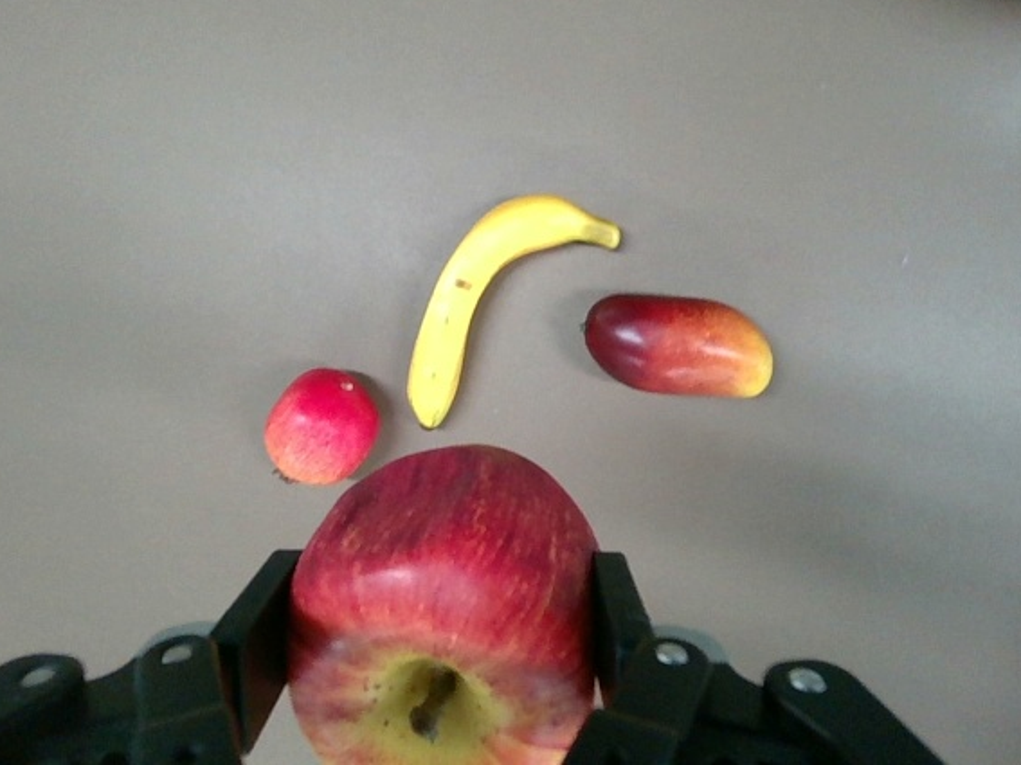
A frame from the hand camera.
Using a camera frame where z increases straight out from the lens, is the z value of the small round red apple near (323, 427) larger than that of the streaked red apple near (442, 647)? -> Yes
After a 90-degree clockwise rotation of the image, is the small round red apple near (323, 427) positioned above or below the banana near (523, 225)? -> Above
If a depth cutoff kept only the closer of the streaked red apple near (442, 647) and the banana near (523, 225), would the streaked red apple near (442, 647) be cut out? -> No
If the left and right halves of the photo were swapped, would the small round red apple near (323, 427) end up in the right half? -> Yes
